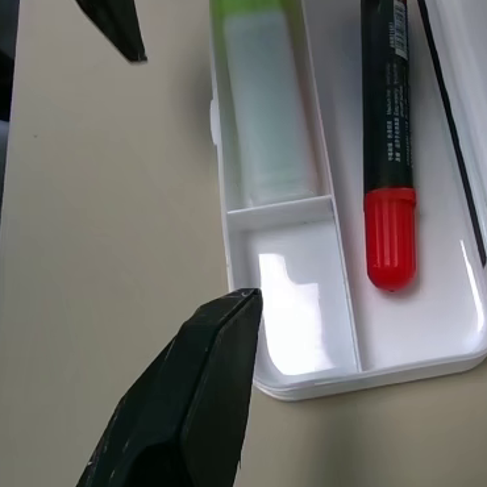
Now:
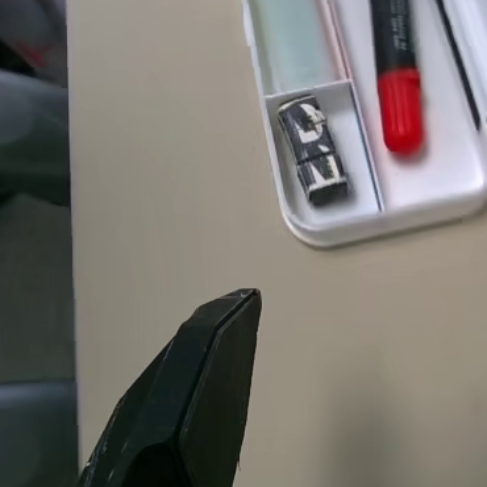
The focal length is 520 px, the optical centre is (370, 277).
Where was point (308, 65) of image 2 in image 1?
[284, 169]
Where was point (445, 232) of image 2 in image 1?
[438, 393]
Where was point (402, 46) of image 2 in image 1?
[396, 157]
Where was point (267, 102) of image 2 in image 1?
[231, 218]
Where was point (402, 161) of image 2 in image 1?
[389, 300]
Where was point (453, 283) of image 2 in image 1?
[444, 463]
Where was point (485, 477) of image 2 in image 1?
out of view
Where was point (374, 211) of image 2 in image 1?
[352, 368]
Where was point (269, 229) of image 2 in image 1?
hidden
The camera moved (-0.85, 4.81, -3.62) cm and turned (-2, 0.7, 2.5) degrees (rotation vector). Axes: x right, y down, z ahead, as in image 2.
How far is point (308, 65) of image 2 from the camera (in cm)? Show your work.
Match in image 1: (284, 169)
Lens distortion: small
Corrected for the turn = (284, 169) rotated by (2, -0.7, -2.5) degrees = (272, 154)
Shift in y = 154 - 65 = 89 px
Pixels from centre = 154 - 277 = -123 px
Depth = (focal length · move down - pixels from centre · move ahead) / shift = (520 · 4.81 - (-123) · (-3.62)) / 89 = (2501.2 - 445.26) / 89 = 2055.94 / 89 = 23.1 cm
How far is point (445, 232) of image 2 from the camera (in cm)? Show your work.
Match in image 1: (438, 393)
Lens distortion: small
Corrected for the turn = (438, 393) rotated by (2, -0.7, -2.5) degrees = (436, 371)
Shift in y = 371 - 232 = 139 px
Pixels from centre = 371 - 277 = 94 px
Depth = (focal length · move down - pixels from centre · move ahead) / shift = (520 · 4.81 - 94 · (-3.62)) / 139 = (2501.2 - (-340.28)) / 139 = 2841.48 / 139 = 20.4 cm
